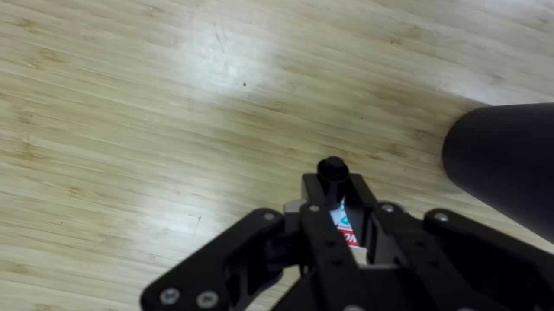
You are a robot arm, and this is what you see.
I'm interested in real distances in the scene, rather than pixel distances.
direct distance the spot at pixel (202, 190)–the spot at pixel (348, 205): 12.6 cm.
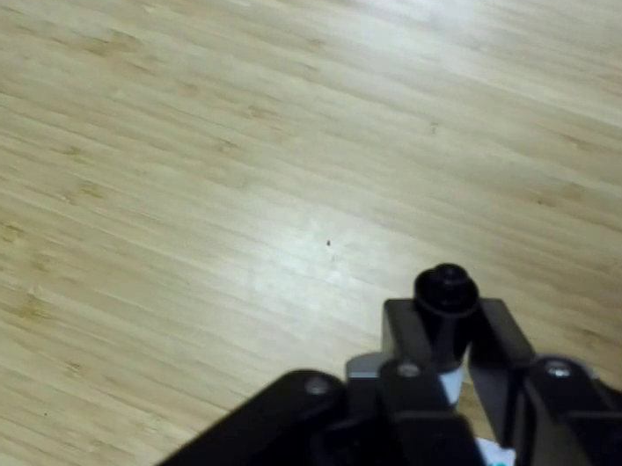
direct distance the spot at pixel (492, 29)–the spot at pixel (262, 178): 15.1 cm.
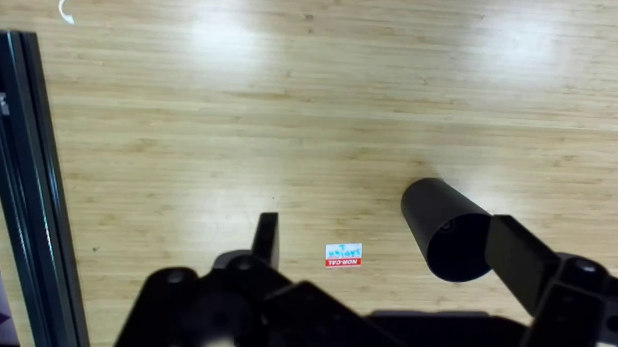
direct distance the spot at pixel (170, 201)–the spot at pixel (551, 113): 49.9 cm.
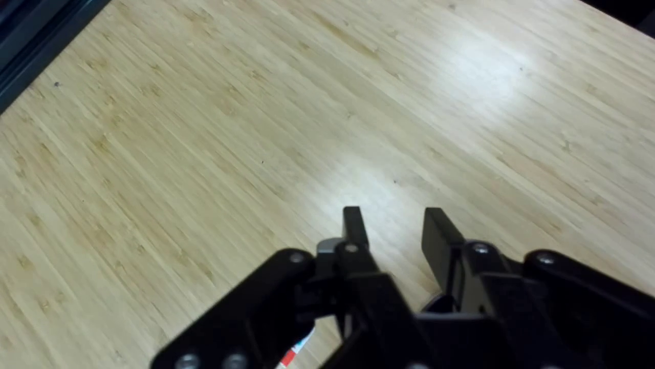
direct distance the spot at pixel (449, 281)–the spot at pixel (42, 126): 41.9 cm.
